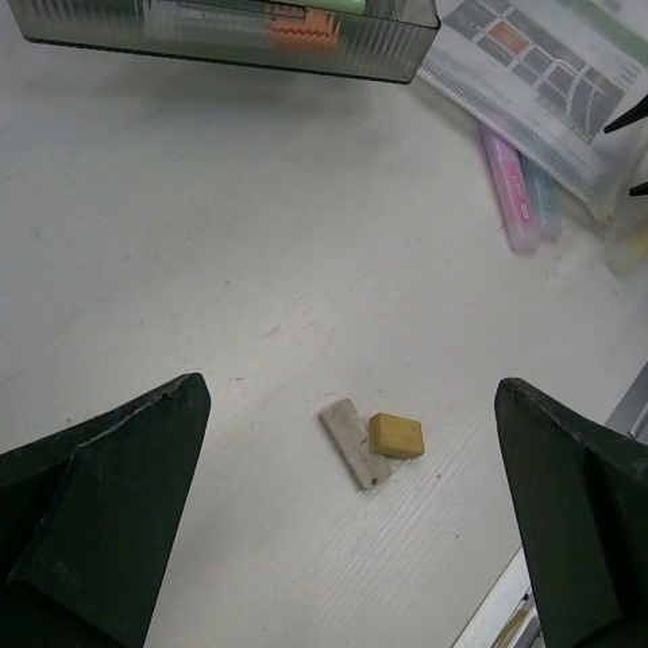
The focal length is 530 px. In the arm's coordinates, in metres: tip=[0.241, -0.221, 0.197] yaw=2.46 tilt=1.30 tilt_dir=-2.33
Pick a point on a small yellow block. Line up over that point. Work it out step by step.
Small yellow block: at (394, 435)
Spot straight below the gripper: (273, 473)
Gap right in the picture ≈ 0.067 m
Gap up in the picture ≈ 0.022 m
Picture right, in the arm's axes = (cos(yaw), sin(yaw)) = (cos(2.46), sin(2.46)) = (-0.777, 0.630)
Picture up, in the arm's axes = (-sin(yaw), cos(yaw)) = (-0.630, -0.777)
Move = gap right × picture right + gap up × picture up = 0.067 × (-0.777, 0.630) + 0.022 × (-0.630, -0.777) = (-0.066, 0.025) m
New position = tip + move = (0.241, -0.221) + (-0.066, 0.025) = (0.175, -0.196) m
Distance to move = √((-0.066)² + 0.025²) = 0.071 m
Lined up to begin with (within 0.02 m)? 0.071 ≥ 0.02, so no
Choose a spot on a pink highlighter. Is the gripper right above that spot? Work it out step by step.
Pink highlighter: at (523, 232)
Spot straight below the gripper: (273, 473)
Gap right in the picture ≈ 0.173 m
Gap up in the picture ≈ 0.185 m
Picture right, in the arm's axes = (cos(yaw), sin(yaw)) = (cos(2.46), sin(2.46)) = (-0.777, 0.630)
Picture up, in the arm's axes = (-sin(yaw), cos(yaw)) = (-0.630, -0.777)
Move = gap right × picture right + gap up × picture up = 0.173 × (-0.777, 0.630) + 0.185 × (-0.630, -0.777) = (-0.251, -0.035) m
New position = tip + move = (0.241, -0.221) + (-0.251, -0.035) = (-0.010, -0.256) m
Distance to move = √((-0.251)² + (-0.035)²) = 0.253 m
Lined up (within 0.02 m)? 0.253 ≥ 0.02, so no
